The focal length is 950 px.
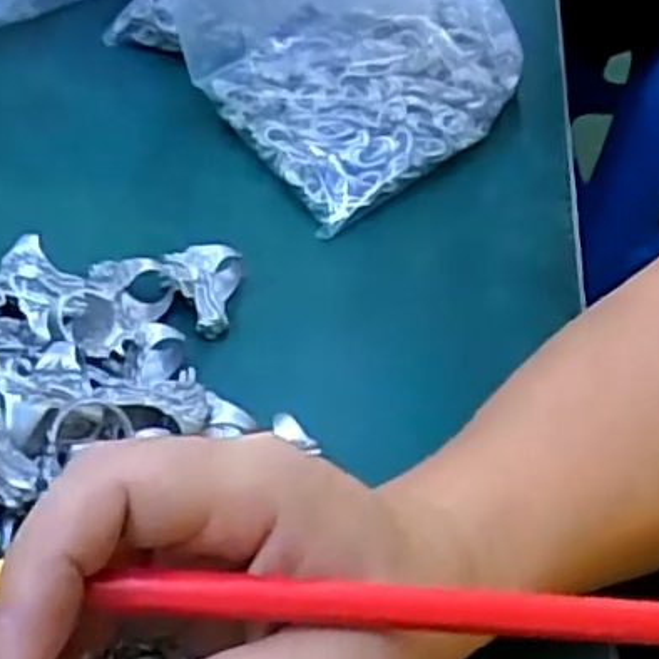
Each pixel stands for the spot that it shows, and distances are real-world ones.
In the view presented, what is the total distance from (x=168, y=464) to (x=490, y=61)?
0.352m

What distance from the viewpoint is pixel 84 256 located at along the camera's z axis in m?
0.407

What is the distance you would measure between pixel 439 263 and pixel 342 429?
0.288 feet

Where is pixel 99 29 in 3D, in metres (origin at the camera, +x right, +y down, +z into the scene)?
(-0.133, -0.173, 0.536)

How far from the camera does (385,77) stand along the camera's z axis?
0.460m

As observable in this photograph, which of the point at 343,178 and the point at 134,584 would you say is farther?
the point at 343,178

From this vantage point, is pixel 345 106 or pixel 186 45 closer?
pixel 345 106

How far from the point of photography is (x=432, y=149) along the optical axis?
448mm

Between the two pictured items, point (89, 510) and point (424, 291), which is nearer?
point (89, 510)

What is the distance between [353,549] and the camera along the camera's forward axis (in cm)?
21.1

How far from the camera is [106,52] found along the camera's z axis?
52.2cm

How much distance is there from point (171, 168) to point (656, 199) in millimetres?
844

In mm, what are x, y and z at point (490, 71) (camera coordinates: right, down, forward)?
(84, -134, 483)

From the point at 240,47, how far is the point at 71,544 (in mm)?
355

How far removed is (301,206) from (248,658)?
26.6 cm

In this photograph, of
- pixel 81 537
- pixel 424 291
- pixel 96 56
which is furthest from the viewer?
pixel 96 56

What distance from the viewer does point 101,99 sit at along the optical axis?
0.489 metres

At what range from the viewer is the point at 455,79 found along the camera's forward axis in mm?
462

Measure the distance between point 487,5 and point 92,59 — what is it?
8.56 inches

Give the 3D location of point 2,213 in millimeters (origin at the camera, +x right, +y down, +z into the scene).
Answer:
(-144, -52, 418)

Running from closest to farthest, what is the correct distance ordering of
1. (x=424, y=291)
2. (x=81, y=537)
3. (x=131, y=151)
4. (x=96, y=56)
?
1. (x=81, y=537)
2. (x=424, y=291)
3. (x=131, y=151)
4. (x=96, y=56)

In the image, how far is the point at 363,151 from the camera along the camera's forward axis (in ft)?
1.453

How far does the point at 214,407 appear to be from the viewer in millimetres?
341
